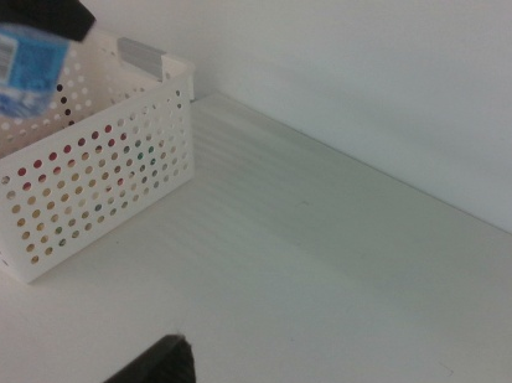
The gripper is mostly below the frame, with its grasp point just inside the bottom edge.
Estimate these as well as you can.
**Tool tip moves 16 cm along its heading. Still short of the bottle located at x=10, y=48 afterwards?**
Yep.

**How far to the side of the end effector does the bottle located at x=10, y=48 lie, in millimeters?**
I'd say 218 mm left.

